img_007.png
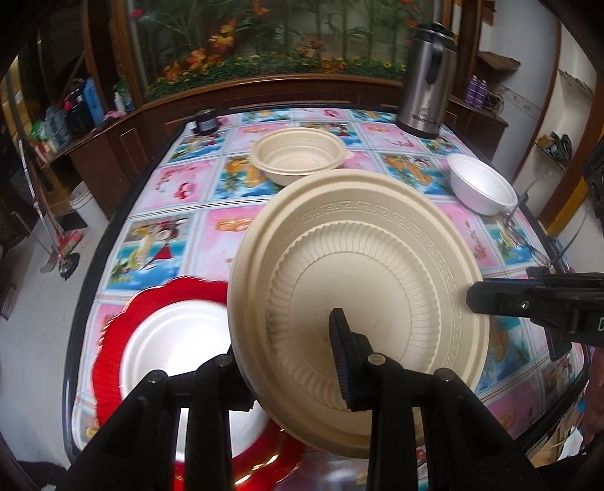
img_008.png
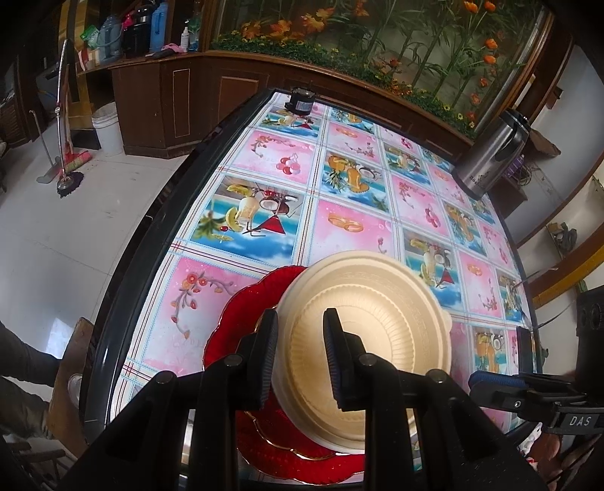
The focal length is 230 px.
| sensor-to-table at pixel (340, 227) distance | 32.7 centimetres |
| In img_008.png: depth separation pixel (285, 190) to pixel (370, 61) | 57.7 centimetres |
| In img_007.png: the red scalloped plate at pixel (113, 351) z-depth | 15.4 centimetres |
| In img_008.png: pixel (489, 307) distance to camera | 33.4 centimetres |
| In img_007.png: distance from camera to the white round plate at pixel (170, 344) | 17.1 centimetres |
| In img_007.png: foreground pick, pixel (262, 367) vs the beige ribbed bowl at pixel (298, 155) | Pixel (262, 367) |
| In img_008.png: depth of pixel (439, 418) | 4.7 centimetres |
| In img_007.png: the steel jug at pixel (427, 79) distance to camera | 34.9 centimetres |
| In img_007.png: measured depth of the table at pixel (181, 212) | 31.7 centimetres |
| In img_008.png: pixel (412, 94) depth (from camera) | 100.5 centimetres |
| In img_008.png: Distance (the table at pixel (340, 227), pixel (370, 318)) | 16.7 centimetres |
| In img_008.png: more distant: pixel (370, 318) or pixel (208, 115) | Pixel (208, 115) |
